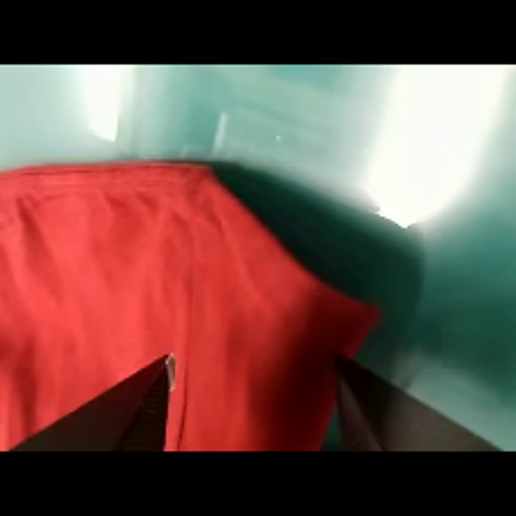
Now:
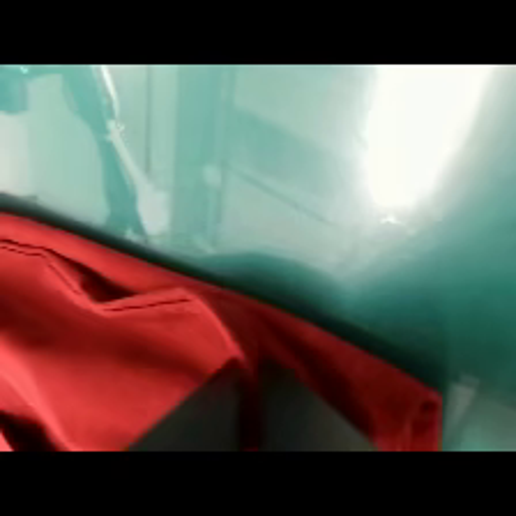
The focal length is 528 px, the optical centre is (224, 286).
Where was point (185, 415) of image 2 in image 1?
on the gripper
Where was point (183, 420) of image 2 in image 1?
on the gripper
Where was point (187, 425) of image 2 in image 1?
on the gripper
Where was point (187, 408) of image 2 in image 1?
on the gripper
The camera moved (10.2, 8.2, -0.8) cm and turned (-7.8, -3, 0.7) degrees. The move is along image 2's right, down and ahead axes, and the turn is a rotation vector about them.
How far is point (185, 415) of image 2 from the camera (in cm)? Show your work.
In image 1: it moves with the camera, so can't triangulate
Depth: about 11.9 cm
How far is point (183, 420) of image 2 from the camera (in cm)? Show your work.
In image 1: it moves with the camera, so can't triangulate
Depth: about 11.7 cm
